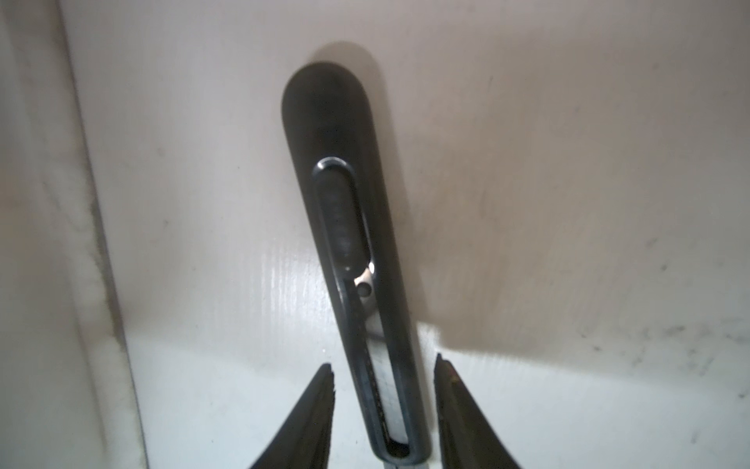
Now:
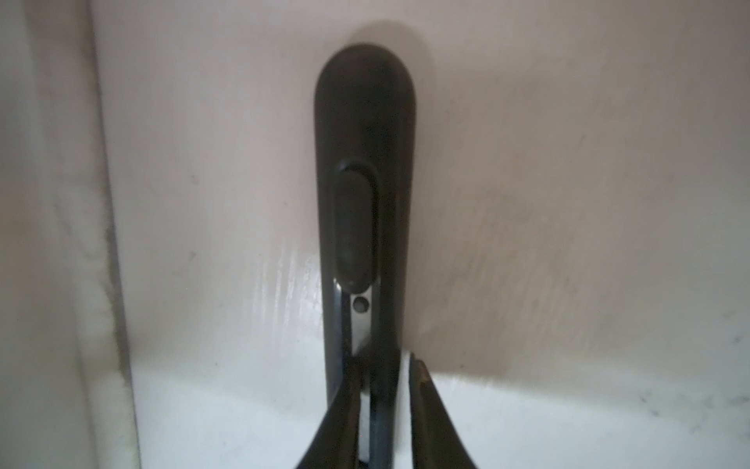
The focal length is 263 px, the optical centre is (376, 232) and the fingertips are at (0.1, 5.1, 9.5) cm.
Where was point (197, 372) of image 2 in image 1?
[181, 334]
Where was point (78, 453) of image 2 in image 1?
[82, 412]
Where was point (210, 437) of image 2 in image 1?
[199, 397]
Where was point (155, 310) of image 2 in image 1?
[139, 278]
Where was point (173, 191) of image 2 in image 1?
[143, 164]
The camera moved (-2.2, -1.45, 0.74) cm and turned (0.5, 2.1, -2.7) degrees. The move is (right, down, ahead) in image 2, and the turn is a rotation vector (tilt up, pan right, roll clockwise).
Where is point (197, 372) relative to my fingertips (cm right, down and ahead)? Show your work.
In image 1: (181, 334)
Lens distortion: small
Without the rotation = (181, 334) rotated by (-0.5, -2.1, 2.7) degrees = (160, 330)
Disparity in y = 330 − 372 = -42 px
Pixels from centre = 330 − 232 = 98 px
Depth = (focal length × move down − pixels from centre × move ahead) ÷ disparity = (263 × (-1.45) − 98 × 0.74) ÷ (-42) = (-381.35 − 72.52) ÷ (-42) = -453.87 ÷ (-42) = 10.8 cm
Right of the camera ≈ -7.3 cm
Down from the camera ≈ 5.4 cm
From the fingertips = (right, down, depth) − fingertips = (-7.3, 5.4, 10.8) − (0.1, 5.1, 9.5) = (-7.4, 0.3, 1.3) cm
Would closing now pinch that exact spot? no
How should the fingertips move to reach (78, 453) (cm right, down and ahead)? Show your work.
In image 1: (82, 412)
Lens distortion: small
Without the rotation = (82, 412) rotated by (-0.5, -2.1, 2.7) degrees = (49, 408)
Disparity in y = 408 − 453 = -45 px
Pixels from centre = 408 − 232 = 176 px
Depth = (focal length × move down − pixels from centre × move ahead) ÷ disparity = (263 × (-1.45) − 176 × 0.74) ÷ (-45) = (-381.35 − 130.24) ÷ (-45) = -511.59 ÷ (-45) = 11.4 cm
Right of the camera ≈ -12.9 cm
Down from the camera ≈ 9.0 cm
From the fingertips = (right, down, depth) − fingertips = (-12.9, 9.0, 11.4) − (0.1, 5.1, 9.5) = (-13.0, 3.9, 1.9) cm
Would closing now pinch that exact spot? no
